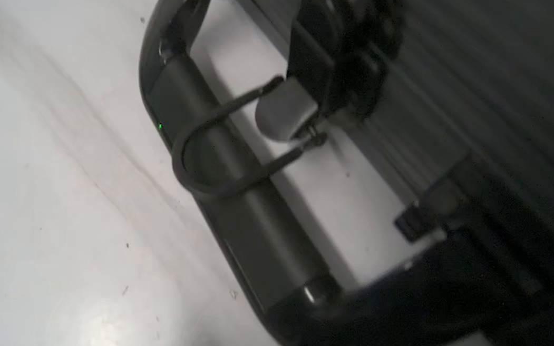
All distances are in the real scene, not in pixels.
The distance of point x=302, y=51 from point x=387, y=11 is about 2.4 centimetres.
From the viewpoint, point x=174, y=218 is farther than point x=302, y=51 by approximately 3.0 centimetres.
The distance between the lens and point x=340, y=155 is 14.1 centimetres.
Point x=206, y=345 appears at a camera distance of 11.3 centimetres.
